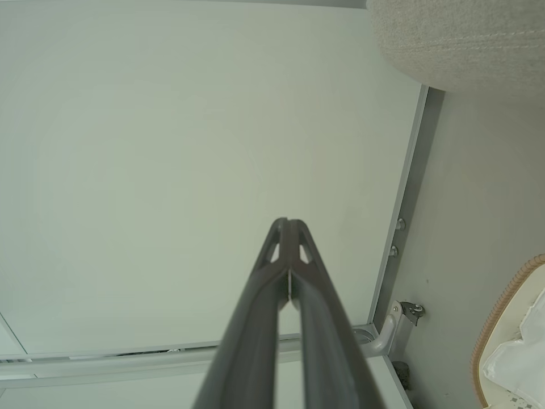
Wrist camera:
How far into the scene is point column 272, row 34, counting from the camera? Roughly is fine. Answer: 22 in
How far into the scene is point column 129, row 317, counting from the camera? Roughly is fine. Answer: 32 in
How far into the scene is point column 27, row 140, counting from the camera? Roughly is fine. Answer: 23 in
